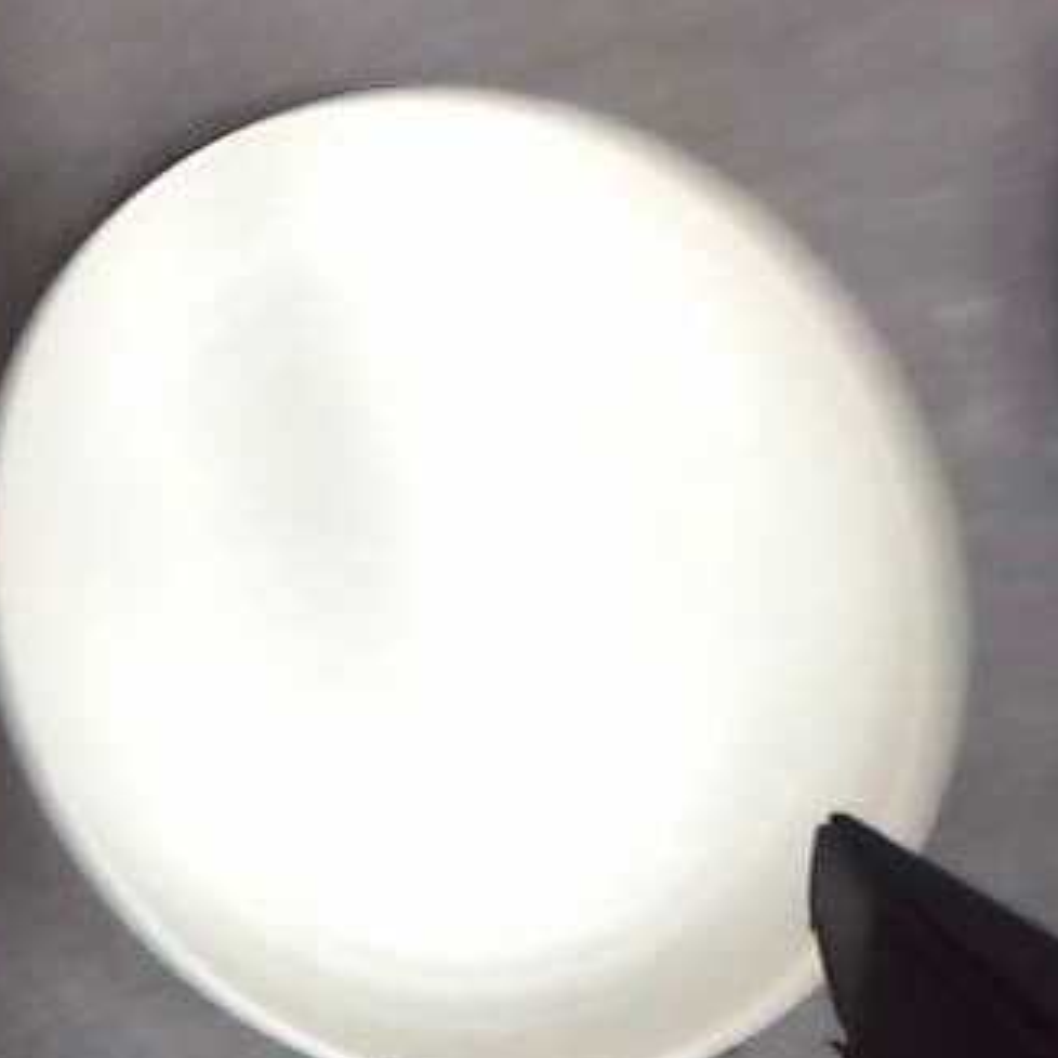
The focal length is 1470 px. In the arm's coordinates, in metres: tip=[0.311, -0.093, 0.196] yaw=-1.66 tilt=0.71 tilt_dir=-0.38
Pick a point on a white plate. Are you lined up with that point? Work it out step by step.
White plate: pixel (465, 582)
Where the gripper would land, going straight down: (152, 938)
Offset right in the image ≈ 0.068 m
Offset up in the image ≈ 0.075 m
Image right, in the arm's axes = (cos(yaw), sin(yaw)) = (cos(-1.66), sin(-1.66)) = (-0.089, -0.996)
Image up, in the arm's axes = (-sin(yaw), cos(yaw)) = (0.996, -0.089)
Move = offset right * image right + offset up * image up = 0.068 * (-0.089, -0.996) + 0.075 * (0.996, -0.089) = (0.069, -0.074) m
New position = tip + move = (0.311, -0.093) + (0.069, -0.074) = (0.380, -0.167) m
Length of the move = sqrt(0.069^2 + (-0.074)^2) = 0.101 m
Lined up (within 0.02 m)? 0.101 >= 0.02, so no
